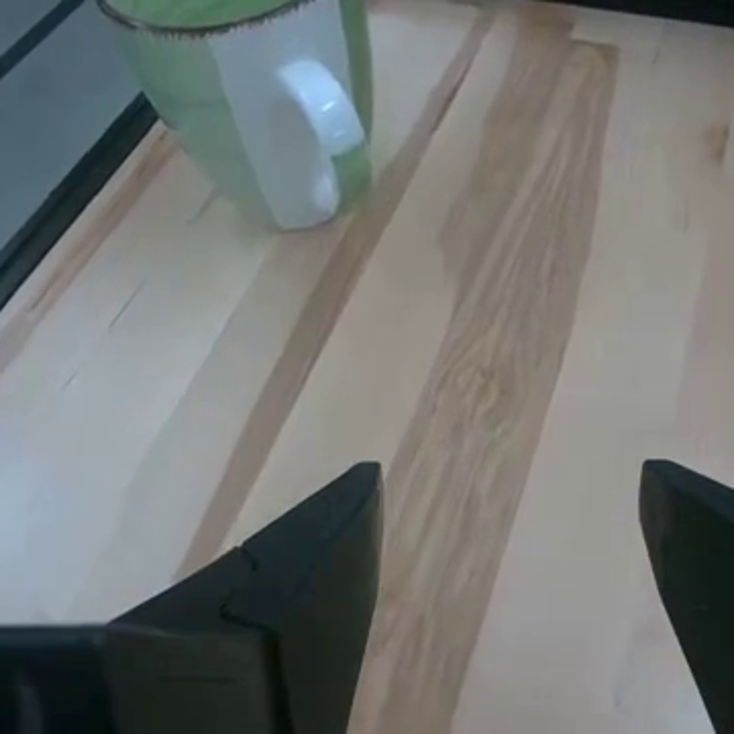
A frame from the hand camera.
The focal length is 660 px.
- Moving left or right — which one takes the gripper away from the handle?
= right
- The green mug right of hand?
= No.
